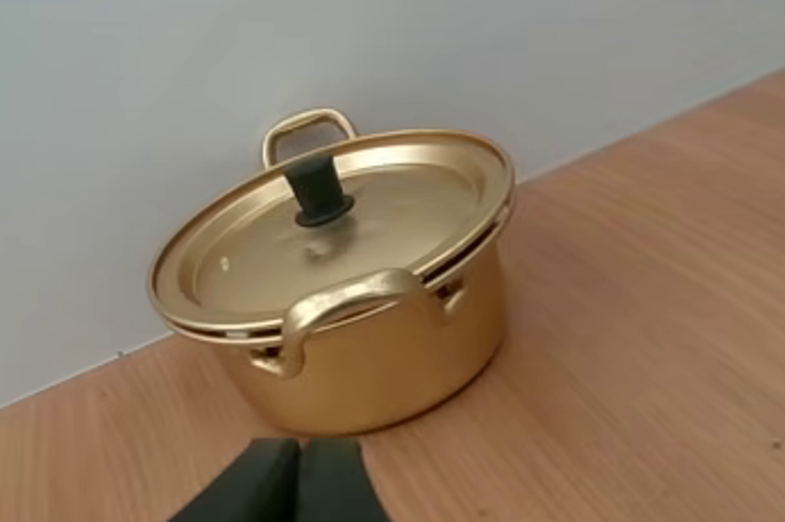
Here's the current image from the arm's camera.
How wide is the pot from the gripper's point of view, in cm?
About 16.3 cm, judging by the image.
